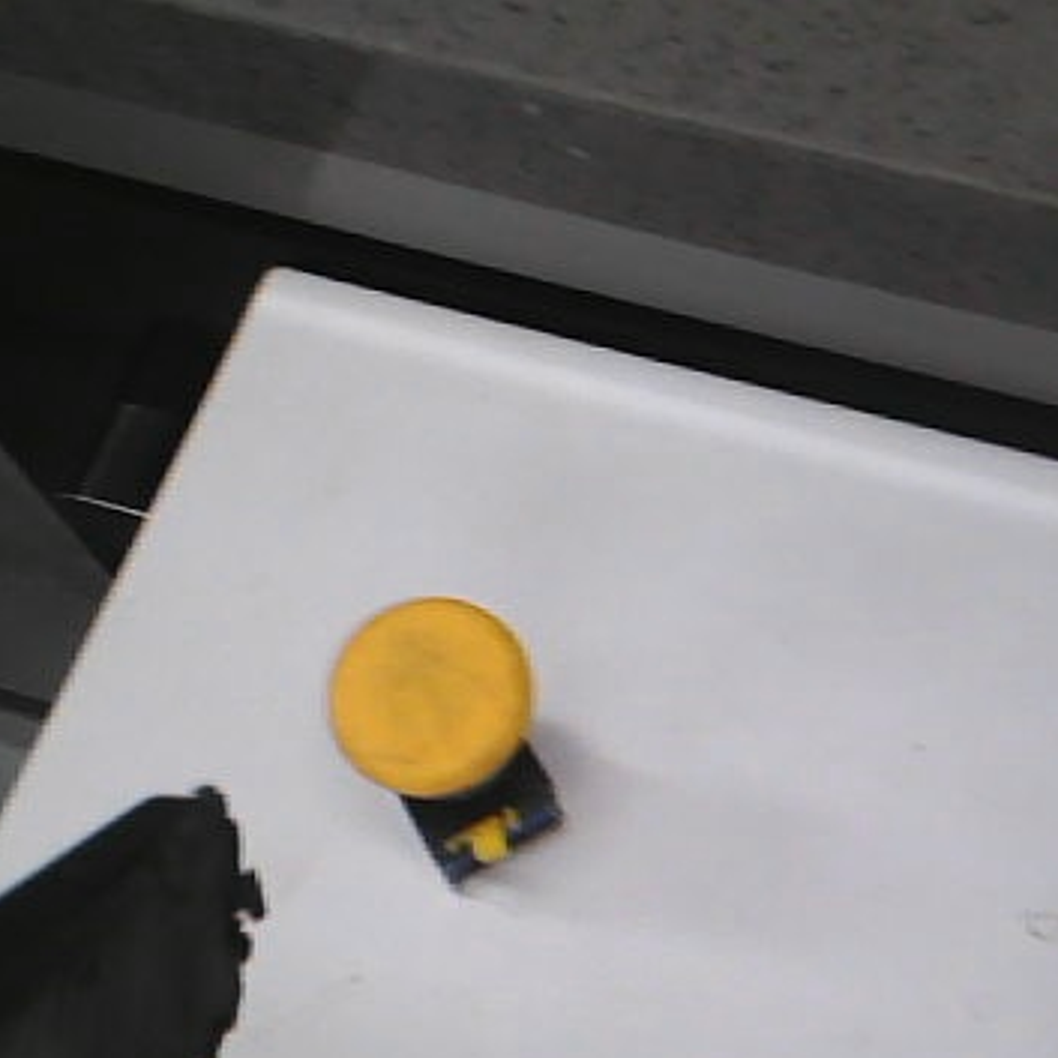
Taking the yellow clip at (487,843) as the starting point, is the yellow button up or down in the frame?
(a) up
(b) down
(a)
Do you think the yellow button is narrow enough for the gripper fingers if they open to 76 mm?
(a) No
(b) Yes
(b)
